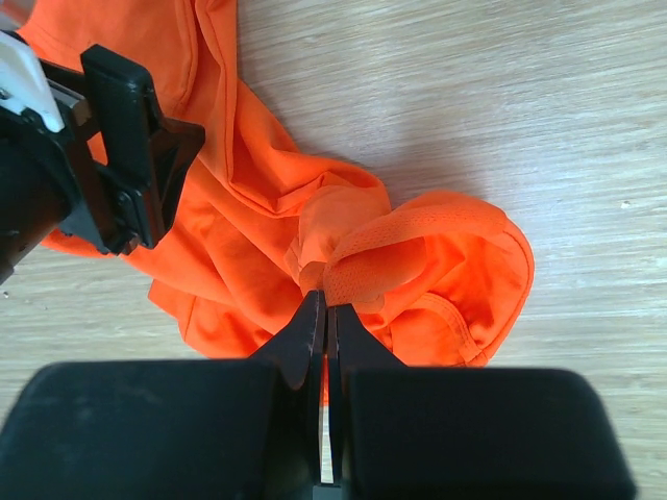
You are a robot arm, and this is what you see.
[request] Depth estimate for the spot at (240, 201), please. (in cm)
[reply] 27.5cm
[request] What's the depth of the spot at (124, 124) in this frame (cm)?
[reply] 15.4cm
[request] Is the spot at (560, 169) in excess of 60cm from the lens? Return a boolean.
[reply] False
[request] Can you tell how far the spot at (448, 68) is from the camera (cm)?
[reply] 24.4cm
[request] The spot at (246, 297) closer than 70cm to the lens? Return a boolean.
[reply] True
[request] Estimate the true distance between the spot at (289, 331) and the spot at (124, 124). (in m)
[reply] 0.110m
